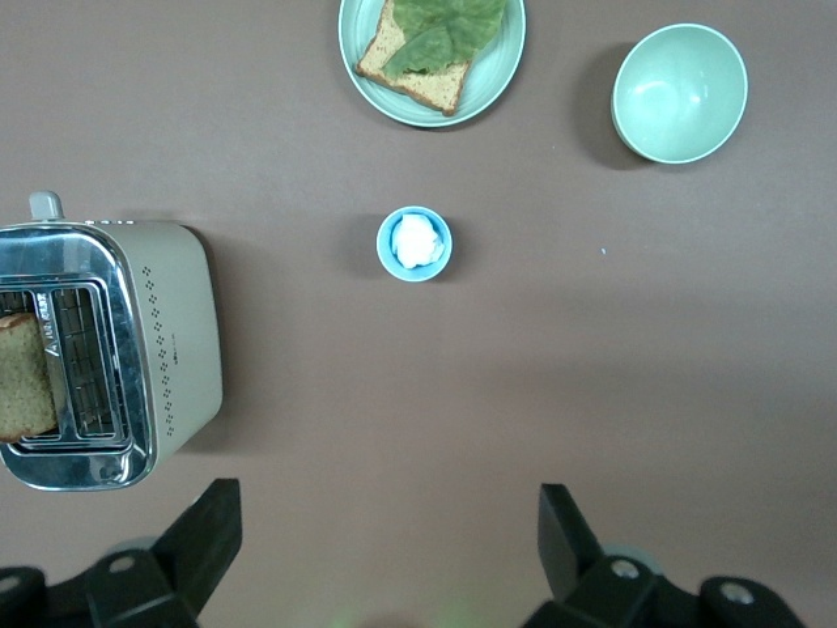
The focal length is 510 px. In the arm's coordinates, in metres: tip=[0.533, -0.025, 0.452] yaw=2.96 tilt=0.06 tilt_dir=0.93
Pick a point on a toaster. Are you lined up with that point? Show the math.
Toaster: pixel (118, 291)
Going straight down, the gripper lands at: (425, 315)
Error right in the picture ≈ -0.263 m
Error up in the picture ≈ 0.051 m
Picture right, in the arm's axes = (cos(yaw), sin(yaw)) = (cos(2.96), sin(2.96)) = (-0.984, 0.181)
Picture up, in the arm's axes = (-sin(yaw), cos(yaw)) = (-0.181, -0.984)
Move = error right · picture right + error up · picture up = -0.263 · (-0.984, 0.181) + 0.051 · (-0.181, -0.984) = (0.250, -0.098) m
New position = tip + move = (0.533, -0.025) + (0.250, -0.098) = (0.783, -0.123) m
Distance to move = √(0.250² + (-0.098)²) = 0.269 m
Lined up (within 0.02 m)? 0.269 ≥ 0.02, so no
